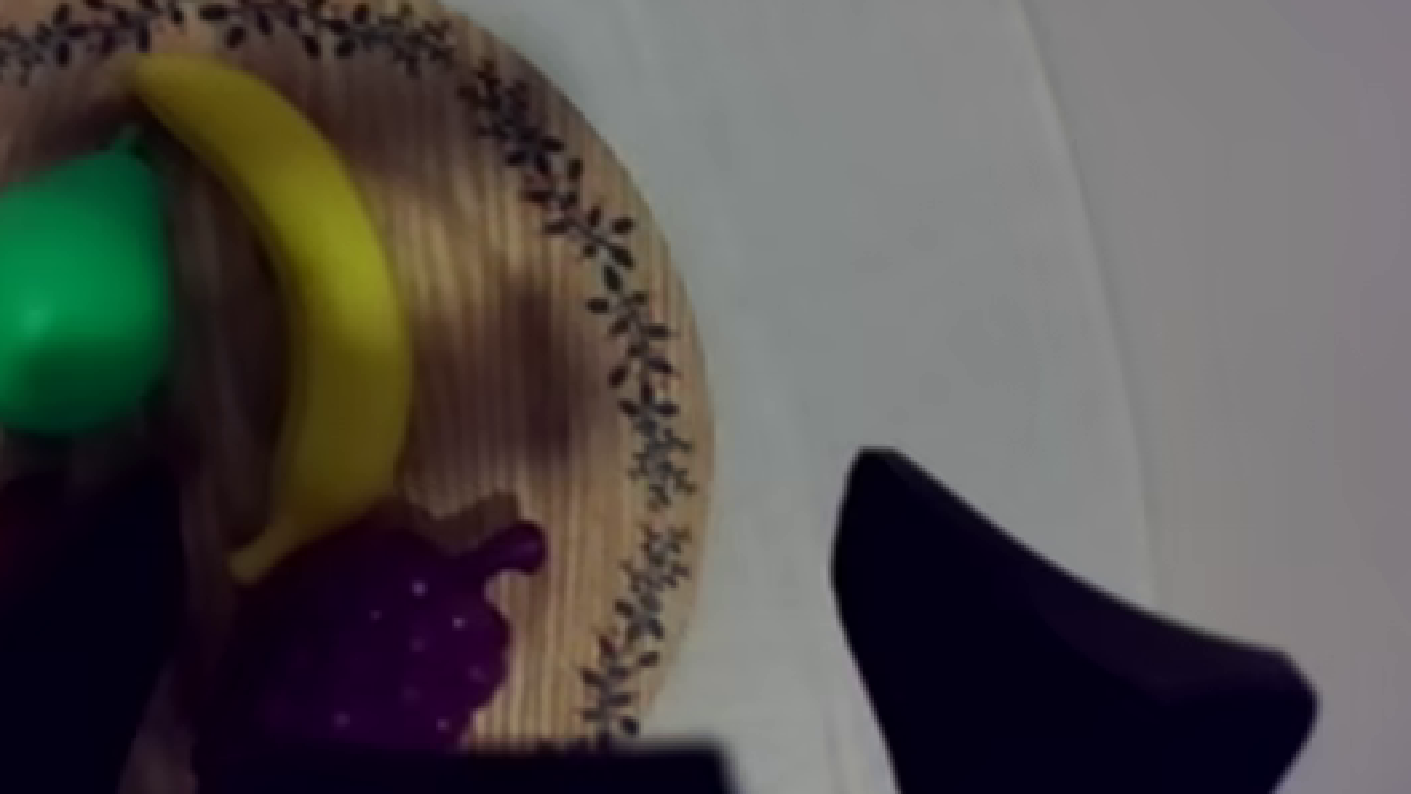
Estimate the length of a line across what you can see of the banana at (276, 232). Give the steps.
Actual size ~ 12.9 cm
Edges: (244, 69), (336, 528)
Size in the image = sqrt((336 - 244)**2 + (528 - 69)**2) = 468 px
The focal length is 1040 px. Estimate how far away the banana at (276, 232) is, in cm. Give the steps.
Distance from the camera = focal length * actual size / size in the image = 1040 * 12.9 / 468 = 28.7 cm
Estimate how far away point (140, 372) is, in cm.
23.7
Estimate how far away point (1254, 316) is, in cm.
36.2
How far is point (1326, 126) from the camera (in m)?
0.313
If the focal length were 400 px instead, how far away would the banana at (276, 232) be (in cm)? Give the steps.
Distance from the camera = focal length * actual size / size in the image = 400 * 12.9 / 468 = 11.0 cm
